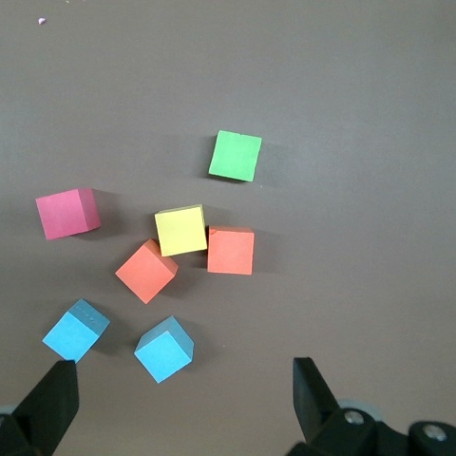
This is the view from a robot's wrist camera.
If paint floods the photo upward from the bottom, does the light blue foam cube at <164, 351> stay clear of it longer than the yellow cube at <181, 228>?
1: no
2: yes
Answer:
1
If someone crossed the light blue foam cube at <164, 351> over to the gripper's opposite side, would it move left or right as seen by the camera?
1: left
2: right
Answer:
2
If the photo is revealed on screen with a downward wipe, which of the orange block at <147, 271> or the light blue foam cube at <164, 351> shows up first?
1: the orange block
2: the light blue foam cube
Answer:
1
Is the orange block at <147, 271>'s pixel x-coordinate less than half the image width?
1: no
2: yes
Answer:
2
